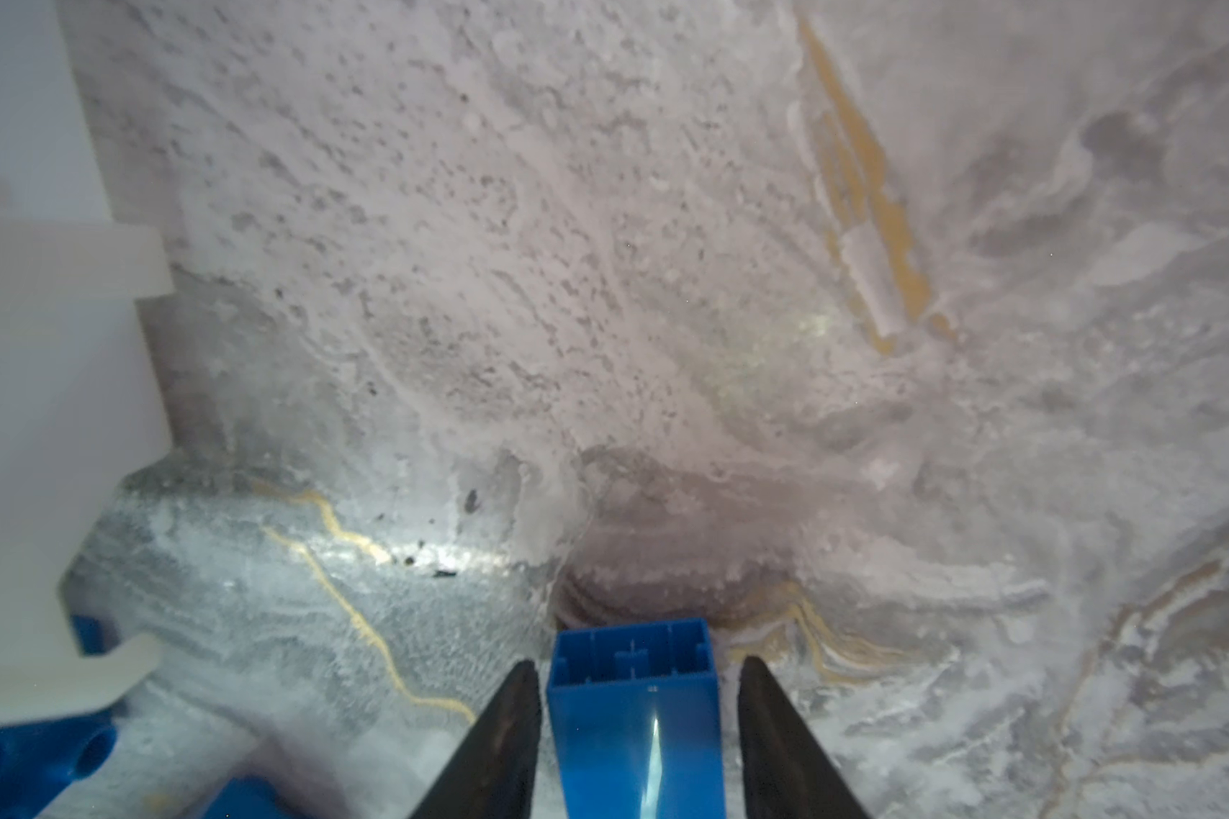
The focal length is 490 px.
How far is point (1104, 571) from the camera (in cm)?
10.1
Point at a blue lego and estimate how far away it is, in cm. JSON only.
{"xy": [634, 680], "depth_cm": 8.8}
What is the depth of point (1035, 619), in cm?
10.4
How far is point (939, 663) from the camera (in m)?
0.11
